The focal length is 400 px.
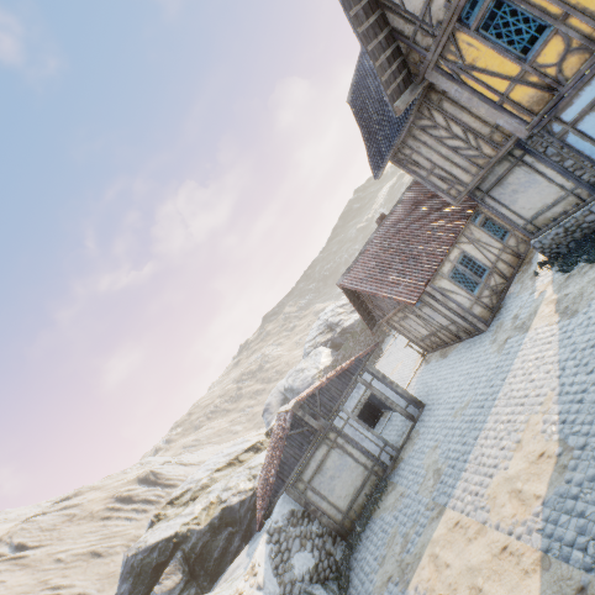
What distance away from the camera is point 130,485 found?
56937 millimetres

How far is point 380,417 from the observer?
21898 mm

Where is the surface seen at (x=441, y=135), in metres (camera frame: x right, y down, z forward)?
(4.59, -5.18, 11.88)

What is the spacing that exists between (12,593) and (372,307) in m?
49.5

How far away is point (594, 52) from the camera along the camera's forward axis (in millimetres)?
7022

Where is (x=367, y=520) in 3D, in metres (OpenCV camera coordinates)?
(2.56, 7.88, 14.76)

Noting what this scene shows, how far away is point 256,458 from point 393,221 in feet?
64.6

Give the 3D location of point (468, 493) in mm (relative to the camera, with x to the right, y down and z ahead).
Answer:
(4327, 4848, 10139)

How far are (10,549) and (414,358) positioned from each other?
57833 mm

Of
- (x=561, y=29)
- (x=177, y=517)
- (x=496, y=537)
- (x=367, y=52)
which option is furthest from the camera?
(x=177, y=517)

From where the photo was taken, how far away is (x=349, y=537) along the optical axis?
15.1 metres

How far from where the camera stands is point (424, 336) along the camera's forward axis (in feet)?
64.0

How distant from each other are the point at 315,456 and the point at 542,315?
9636 mm

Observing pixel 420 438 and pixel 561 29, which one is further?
pixel 420 438

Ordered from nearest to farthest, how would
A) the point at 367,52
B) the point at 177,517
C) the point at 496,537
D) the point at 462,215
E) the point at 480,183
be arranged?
the point at 496,537
the point at 367,52
the point at 480,183
the point at 462,215
the point at 177,517

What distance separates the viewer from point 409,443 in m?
15.8

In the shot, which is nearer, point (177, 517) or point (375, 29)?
point (375, 29)

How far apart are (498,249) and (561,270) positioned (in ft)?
14.0

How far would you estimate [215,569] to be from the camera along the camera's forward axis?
24.1 meters

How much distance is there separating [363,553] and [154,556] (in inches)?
648

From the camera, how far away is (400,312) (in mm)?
19096

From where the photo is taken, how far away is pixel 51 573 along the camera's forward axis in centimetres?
4539
